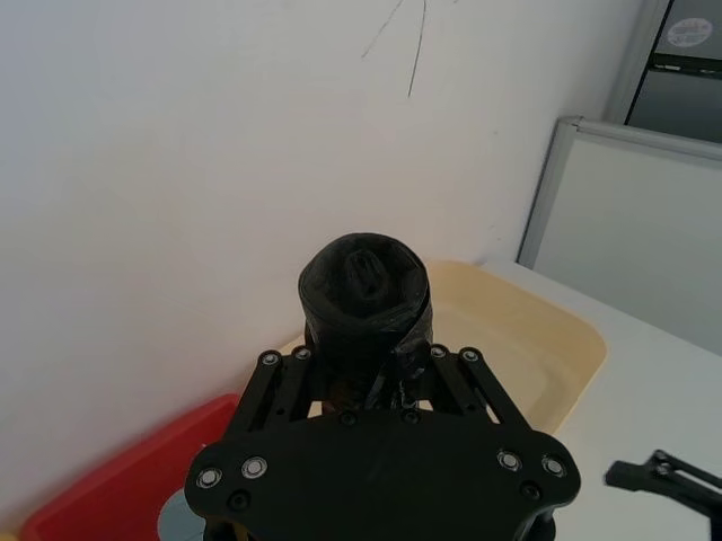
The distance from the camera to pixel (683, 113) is 99 centimeters.
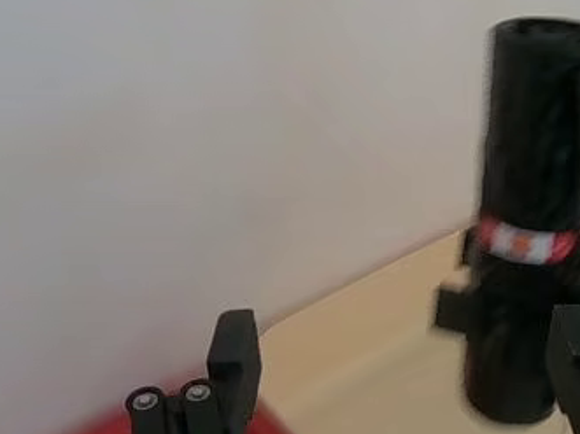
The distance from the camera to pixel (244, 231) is 46 centimeters.
